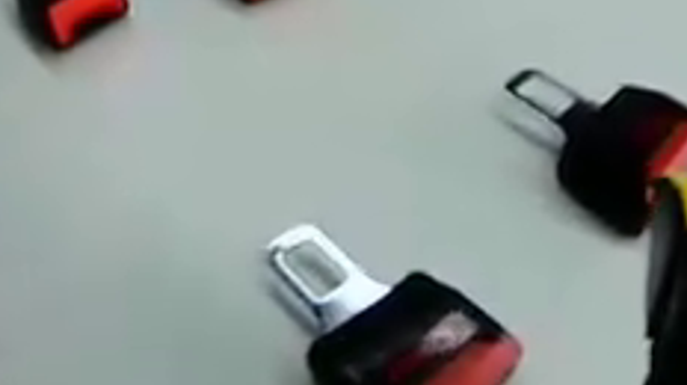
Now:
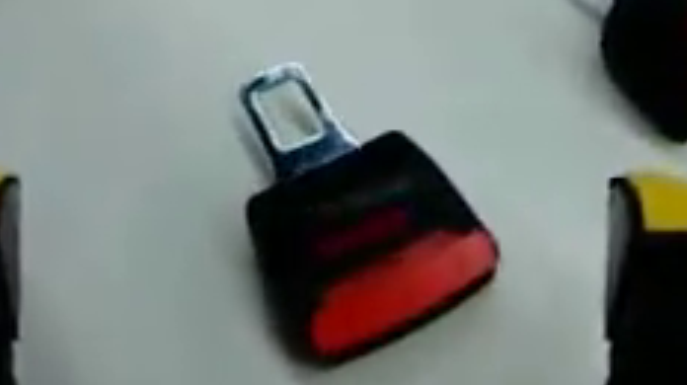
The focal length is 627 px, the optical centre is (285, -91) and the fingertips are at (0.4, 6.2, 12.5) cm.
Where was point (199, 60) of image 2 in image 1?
[209, 227]
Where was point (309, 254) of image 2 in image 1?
[371, 381]
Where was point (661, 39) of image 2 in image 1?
[610, 160]
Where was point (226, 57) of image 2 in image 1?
[234, 222]
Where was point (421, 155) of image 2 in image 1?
[444, 286]
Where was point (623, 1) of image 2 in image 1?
[573, 133]
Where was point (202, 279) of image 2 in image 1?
out of view
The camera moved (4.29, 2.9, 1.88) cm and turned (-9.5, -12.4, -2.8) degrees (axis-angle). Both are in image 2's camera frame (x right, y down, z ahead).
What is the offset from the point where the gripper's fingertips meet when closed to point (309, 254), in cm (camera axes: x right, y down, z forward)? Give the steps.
Match in image 1: (371, 381)
Lens distortion: too large to triangulate
Estimated depth ~ 11.6 cm
Right of the camera ~ 0.5 cm
Down from the camera ~ 7.2 cm
From the fingertips = (right, down, depth) - fingertips = (0.5, 7.2, 11.6) - (0.4, 6.2, 12.5) = (0.1, 1.0, -0.9) cm
If I closed now, would that point be between the fingertips? yes
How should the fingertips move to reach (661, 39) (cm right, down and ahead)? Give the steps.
Match in image 1: (610, 160)
Lens distortion: too large to triangulate
Estimated depth ~ 14.6 cm
Right of the camera ~ 10.2 cm
Down from the camera ~ 3.6 cm
From the fingertips = (right, down, depth) - fingertips = (10.2, 3.6, 14.6) - (0.4, 6.2, 12.5) = (9.8, -2.6, 2.1) cm
If I closed now, would that point be between the fingertips? no
